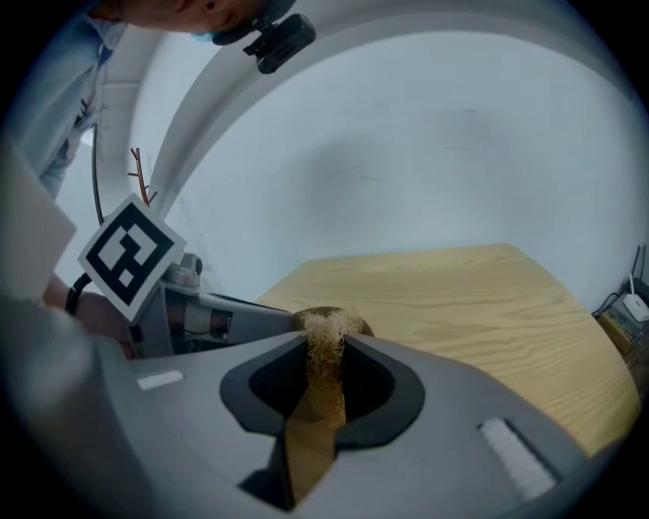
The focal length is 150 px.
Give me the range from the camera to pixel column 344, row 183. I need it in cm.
36.4 centimetres
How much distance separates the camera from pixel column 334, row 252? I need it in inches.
18.1 inches
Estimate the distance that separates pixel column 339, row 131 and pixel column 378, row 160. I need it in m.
0.121 metres
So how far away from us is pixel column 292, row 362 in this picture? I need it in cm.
7.7 centimetres
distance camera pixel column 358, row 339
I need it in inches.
3.5 inches
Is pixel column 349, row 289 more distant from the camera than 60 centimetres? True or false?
False
